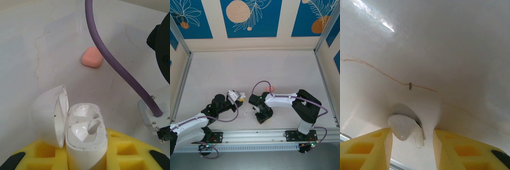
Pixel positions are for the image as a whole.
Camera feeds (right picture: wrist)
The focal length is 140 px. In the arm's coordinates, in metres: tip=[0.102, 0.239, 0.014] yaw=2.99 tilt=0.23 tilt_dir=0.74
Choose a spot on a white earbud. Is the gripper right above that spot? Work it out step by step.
White earbud: pixel (405, 131)
Where the gripper would land: (413, 134)
Offset right in the image ~ -0.004 m
Offset up in the image ~ 0.014 m
Image right, in the arm's axes = (cos(yaw), sin(yaw)) = (cos(2.99), sin(2.99)) = (-0.989, 0.151)
Image up, in the arm's axes = (-sin(yaw), cos(yaw)) = (-0.151, -0.989)
Move = offset right * image right + offset up * image up = -0.004 * (-0.989, 0.151) + 0.014 * (-0.151, -0.989) = (0.002, -0.014) m
Target = tip + move = (0.102, 0.239) + (0.002, -0.014) = (0.104, 0.225) m
Length of the move = sqrt(0.002**2 + (-0.014)**2) = 0.014 m
Lined up (within 0.02 m)? 0.014 < 0.02, so yes
